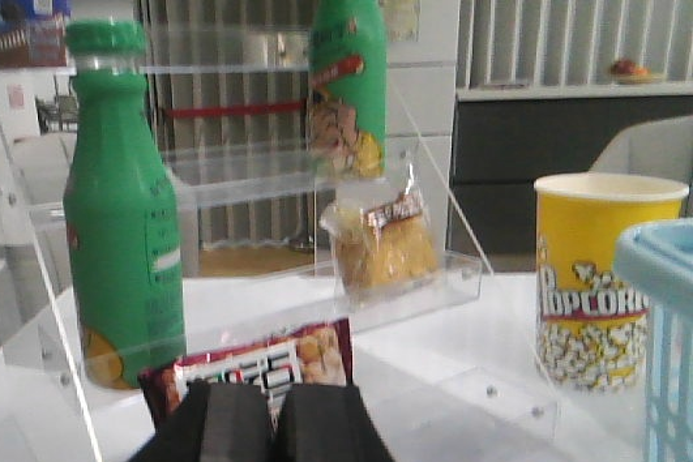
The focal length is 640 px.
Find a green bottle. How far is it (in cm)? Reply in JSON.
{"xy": [120, 202], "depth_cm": 35.6}
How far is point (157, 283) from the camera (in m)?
0.376
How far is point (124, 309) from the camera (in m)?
0.373
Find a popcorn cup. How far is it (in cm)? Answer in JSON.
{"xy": [590, 313], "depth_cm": 55.6}
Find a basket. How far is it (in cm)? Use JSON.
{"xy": [654, 253], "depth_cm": 32.4}
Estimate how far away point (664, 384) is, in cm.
34.9
